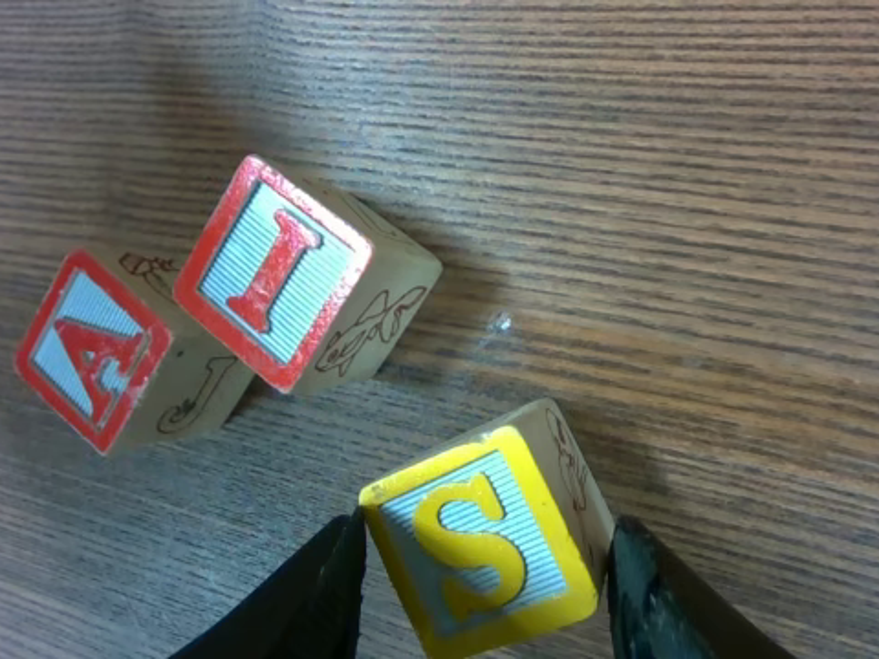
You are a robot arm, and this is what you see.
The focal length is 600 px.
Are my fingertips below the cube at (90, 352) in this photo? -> Yes.
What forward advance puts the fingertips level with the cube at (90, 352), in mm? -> 25mm.
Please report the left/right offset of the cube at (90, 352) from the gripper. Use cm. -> Left: 7.3cm.
